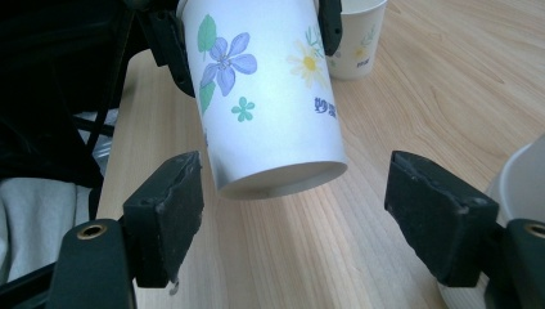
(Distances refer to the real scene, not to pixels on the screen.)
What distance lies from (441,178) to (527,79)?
0.283 m

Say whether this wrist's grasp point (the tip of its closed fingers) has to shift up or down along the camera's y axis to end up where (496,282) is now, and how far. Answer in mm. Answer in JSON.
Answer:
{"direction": "down", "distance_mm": 20}

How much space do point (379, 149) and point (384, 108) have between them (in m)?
0.054

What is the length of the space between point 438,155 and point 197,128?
0.239 m

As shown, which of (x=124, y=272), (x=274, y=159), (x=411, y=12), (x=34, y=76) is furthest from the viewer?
(x=411, y=12)

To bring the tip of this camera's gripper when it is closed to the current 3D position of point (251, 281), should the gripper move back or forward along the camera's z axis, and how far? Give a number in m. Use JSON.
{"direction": "forward", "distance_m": 0.084}

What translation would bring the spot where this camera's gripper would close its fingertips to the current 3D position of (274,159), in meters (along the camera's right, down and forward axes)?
(-0.008, -0.007, -0.021)

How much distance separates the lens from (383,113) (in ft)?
0.894

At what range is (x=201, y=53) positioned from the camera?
4.16 inches

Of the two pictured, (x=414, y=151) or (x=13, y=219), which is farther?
(x=13, y=219)

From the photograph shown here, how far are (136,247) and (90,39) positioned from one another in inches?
13.00

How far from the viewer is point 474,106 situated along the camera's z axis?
0.842ft

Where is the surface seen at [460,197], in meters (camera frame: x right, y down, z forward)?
(0.046, 0.010, 0.067)

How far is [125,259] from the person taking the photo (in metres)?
0.058

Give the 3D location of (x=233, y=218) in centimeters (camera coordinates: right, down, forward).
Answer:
(-3.1, 5.2, 23.1)

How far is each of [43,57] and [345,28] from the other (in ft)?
1.047

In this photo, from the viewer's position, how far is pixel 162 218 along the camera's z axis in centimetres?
6.8

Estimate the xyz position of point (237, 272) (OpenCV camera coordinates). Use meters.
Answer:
(-0.025, 0.085, 0.202)

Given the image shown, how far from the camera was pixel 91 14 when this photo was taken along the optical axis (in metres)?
0.310

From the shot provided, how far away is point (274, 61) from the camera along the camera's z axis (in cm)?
9.8

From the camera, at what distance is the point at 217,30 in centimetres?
10.3

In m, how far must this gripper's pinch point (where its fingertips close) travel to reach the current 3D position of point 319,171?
0.011

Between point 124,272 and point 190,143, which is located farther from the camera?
point 190,143

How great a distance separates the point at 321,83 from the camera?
10.5cm

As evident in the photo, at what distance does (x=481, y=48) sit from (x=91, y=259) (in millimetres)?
392

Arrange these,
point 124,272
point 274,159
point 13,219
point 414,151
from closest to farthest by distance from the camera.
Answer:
point 124,272, point 274,159, point 414,151, point 13,219

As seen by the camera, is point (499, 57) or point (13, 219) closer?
point (13, 219)
